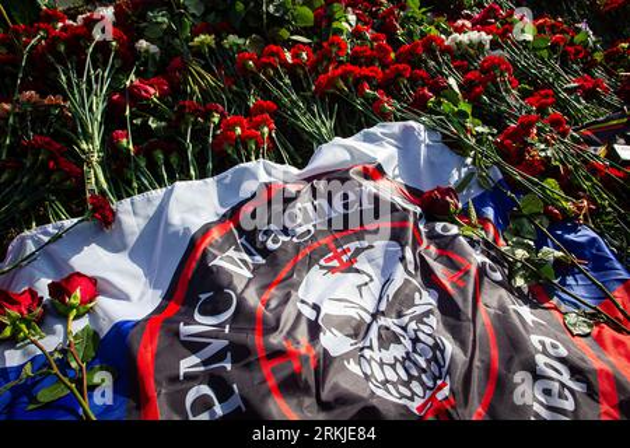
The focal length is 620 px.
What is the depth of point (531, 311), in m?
0.74
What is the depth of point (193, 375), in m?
0.66
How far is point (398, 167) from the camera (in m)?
0.91
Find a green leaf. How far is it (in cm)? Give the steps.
Pixel: (49, 395)
Opposite edges: (27, 408), (65, 387)
Size in the image = sqrt((65 - 27)^2 + (408 - 387)^2) = 43 px
Actual size: about 4.5 cm
Depth = focal length * actual size / size in the image = 620 * 4.5 / 43 = 64.9 cm
